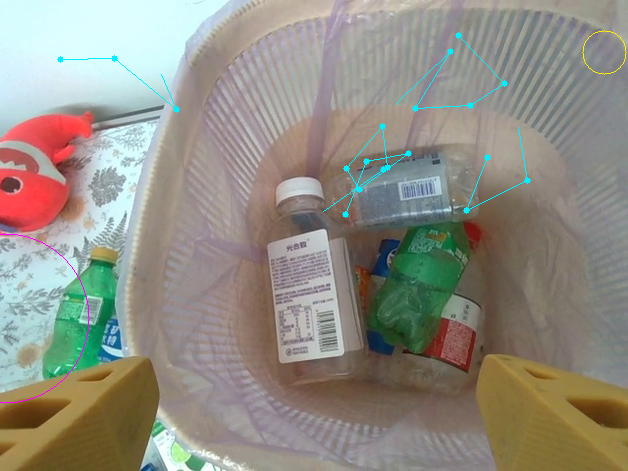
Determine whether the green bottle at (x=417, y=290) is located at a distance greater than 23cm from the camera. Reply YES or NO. YES
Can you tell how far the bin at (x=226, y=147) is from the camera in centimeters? 24.6
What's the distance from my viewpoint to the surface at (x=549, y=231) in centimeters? 28.2
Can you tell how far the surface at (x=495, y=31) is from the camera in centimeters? 22.0
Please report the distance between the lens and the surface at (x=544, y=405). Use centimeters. 6.8
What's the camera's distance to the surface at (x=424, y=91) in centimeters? 27.3
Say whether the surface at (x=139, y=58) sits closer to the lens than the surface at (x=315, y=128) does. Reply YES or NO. NO
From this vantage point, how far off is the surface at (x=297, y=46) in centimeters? 23.8
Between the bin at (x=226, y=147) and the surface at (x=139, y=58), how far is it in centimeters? 40.0
